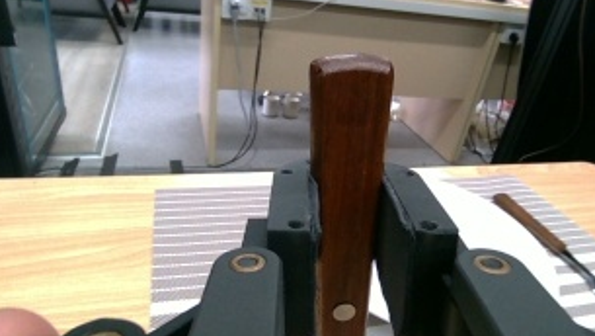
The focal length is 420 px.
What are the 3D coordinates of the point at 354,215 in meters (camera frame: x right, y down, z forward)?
(0.013, 0.011, 0.096)

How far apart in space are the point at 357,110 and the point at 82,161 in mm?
1832

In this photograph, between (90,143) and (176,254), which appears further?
(90,143)

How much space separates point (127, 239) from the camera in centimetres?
36.1

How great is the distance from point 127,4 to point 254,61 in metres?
2.83

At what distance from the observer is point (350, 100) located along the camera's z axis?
8.7cm

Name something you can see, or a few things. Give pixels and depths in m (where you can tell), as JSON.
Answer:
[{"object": "handle", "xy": [346, 182], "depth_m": 0.093}, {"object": "fork", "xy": [549, 241]}]

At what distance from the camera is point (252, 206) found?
423 millimetres

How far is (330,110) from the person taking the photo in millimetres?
88

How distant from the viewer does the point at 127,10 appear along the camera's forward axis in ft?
12.69

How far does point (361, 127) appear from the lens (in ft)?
0.29

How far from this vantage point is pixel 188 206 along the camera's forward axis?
0.41 metres

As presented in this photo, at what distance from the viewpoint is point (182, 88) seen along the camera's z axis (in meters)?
2.54

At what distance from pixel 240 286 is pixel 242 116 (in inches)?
88.34

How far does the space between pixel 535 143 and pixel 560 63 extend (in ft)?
0.97

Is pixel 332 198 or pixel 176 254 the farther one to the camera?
pixel 176 254

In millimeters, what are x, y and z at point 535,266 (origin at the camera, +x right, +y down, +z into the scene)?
(195, 81, 339)

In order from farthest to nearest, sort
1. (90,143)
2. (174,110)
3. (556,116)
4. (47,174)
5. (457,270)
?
(174,110)
(90,143)
(47,174)
(556,116)
(457,270)
